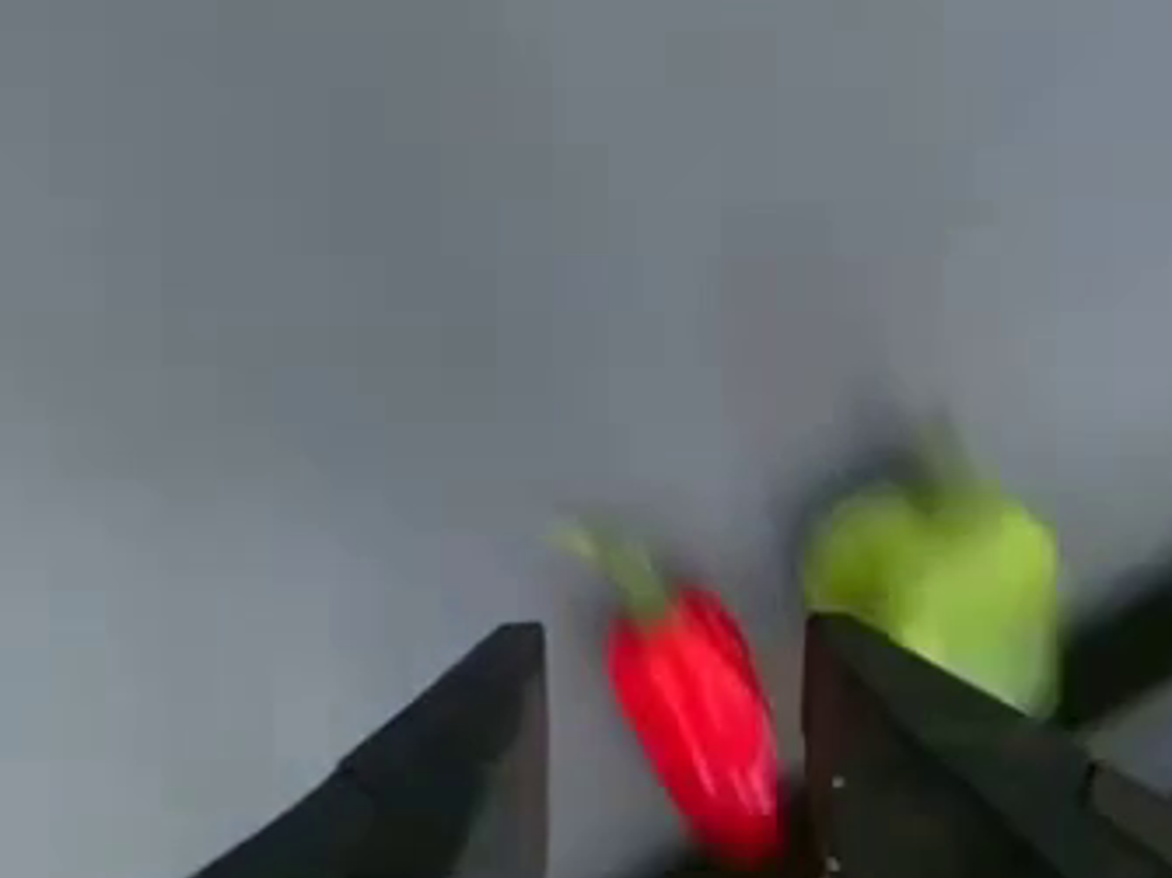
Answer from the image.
In this picture, the green pepper near [939, 592] is positioned, with respect to the red pepper near [697, 732], to the right.
In this shot, the vertical image direction of the red pepper near [697, 732] with respect to the green pepper near [939, 592] is down.
